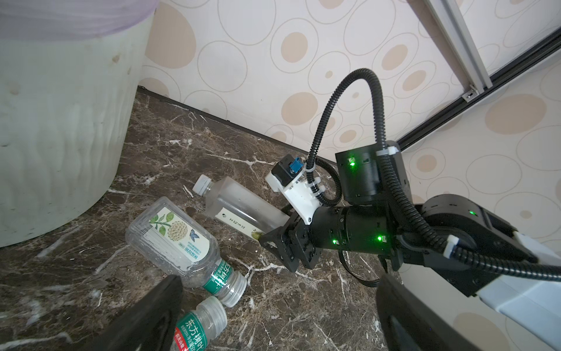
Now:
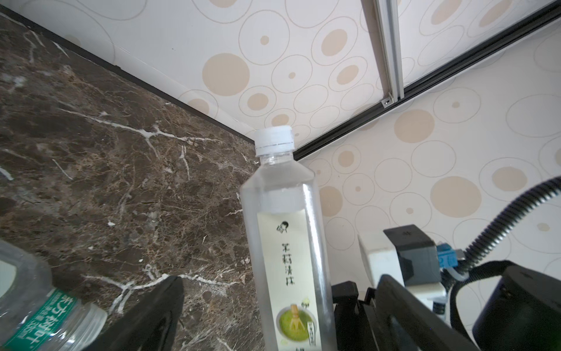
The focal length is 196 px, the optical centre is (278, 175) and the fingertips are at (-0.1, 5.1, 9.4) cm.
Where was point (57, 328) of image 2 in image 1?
[225, 281]
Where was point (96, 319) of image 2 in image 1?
[242, 280]
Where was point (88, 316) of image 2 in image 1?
[238, 278]
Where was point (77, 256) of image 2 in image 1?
[224, 243]
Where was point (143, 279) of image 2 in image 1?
[259, 264]
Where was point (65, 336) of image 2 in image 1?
[229, 287]
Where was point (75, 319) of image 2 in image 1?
[233, 278]
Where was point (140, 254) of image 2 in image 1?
[255, 247]
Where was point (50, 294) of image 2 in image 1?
[220, 261]
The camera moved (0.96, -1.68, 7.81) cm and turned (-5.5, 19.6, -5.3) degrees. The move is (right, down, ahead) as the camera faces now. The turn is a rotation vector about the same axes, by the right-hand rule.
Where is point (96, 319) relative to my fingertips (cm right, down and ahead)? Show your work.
Same point in image 1: (242, 280)
Lens distortion: small
With the camera's turn undone = (242, 280) rotated by (5.5, -19.6, 5.3) degrees = (158, 262)
Disparity in x = 158 - 96 = 62 px
Pixels from centre = 158 - 278 = -120 px
Depth = (focal length * move right - pixels from centre * move ahead) / disparity = (196 * 0.96 - (-120) * 7.81) / 62 = (188.16 - (-937.2)) / 62 = 1125.36 / 62 = 18.2 cm
Right of the camera: about -17.0 cm
Down from the camera: about 12.6 cm
From the fingertips = (right, down, depth) - fingertips = (-17.0, 12.6, 18.2) - (-0.1, 5.1, 9.4) = (-16.9, 7.5, 8.8) cm
Between the fingers? no
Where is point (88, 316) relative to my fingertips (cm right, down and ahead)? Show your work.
Same point in image 1: (238, 278)
Lens distortion: small
With the camera's turn undone = (238, 278) rotated by (5.5, -19.6, 5.3) degrees = (154, 260)
Disparity in x = 154 - 88 = 66 px
Pixels from centre = 154 - 278 = -124 px
Depth = (focal length * move right - pixels from centre * move ahead) / disparity = (196 * 0.96 - (-124) * 7.81) / 66 = (188.16 - (-968.44)) / 66 = 1156.6 / 66 = 17.5 cm
Right of the camera: about -17.0 cm
Down from the camera: about 11.8 cm
From the fingertips = (right, down, depth) - fingertips = (-17.0, 11.8, 17.5) - (-0.1, 5.1, 9.4) = (-16.9, 6.7, 8.1) cm
Between the fingers? no
